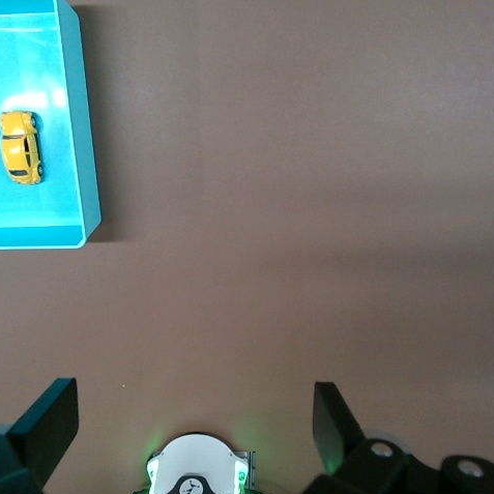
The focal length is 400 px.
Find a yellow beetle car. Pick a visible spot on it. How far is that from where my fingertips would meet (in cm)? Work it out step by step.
Where the fingertips would meet: pixel (196, 404), depth ≈ 16.4 cm
Yellow beetle car: pixel (19, 147), depth ≈ 56.9 cm
Forward = object depth - fingertip depth = 56.9 - 16.4 = 40.5 cm
Right of the fingertips ≈ -27.9 cm
Down from the fingertips ≈ -21.3 cm
Total distance = sqrt(forward^2 + right^2 + down^2) = sqrt(40.5^2 + (-27.9)^2 + (-21.3)^2) = 53.6 cm
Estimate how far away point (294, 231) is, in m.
0.629
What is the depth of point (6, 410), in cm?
73.1
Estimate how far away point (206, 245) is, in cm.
63.8
